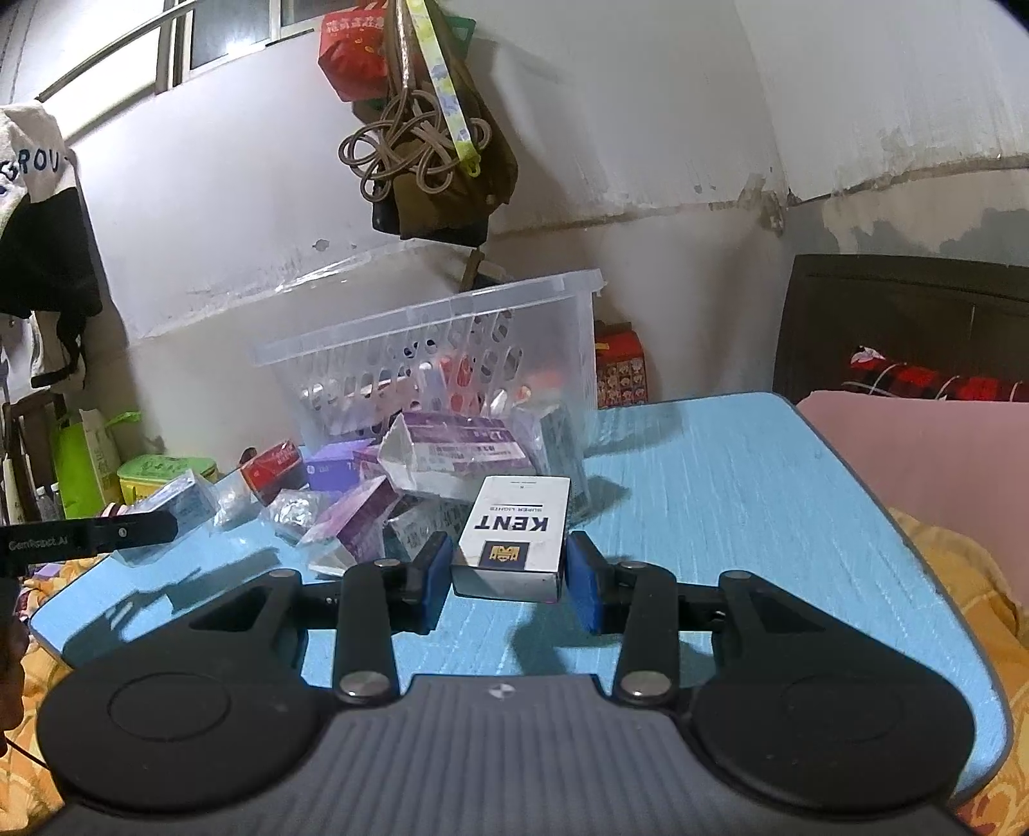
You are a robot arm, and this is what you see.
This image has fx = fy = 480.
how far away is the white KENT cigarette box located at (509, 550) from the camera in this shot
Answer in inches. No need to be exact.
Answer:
5
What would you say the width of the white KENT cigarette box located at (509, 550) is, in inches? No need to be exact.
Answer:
1
